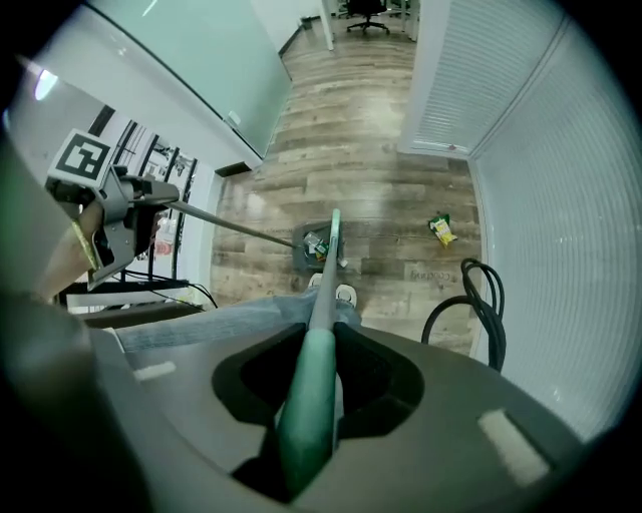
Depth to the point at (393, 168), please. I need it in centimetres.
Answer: The depth is 76.5 centimeters.
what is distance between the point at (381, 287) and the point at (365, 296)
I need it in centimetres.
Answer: Looks like 9.4 centimeters.
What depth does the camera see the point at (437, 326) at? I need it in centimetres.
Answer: Its depth is about 64.0 centimeters.
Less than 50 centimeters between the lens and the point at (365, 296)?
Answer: No
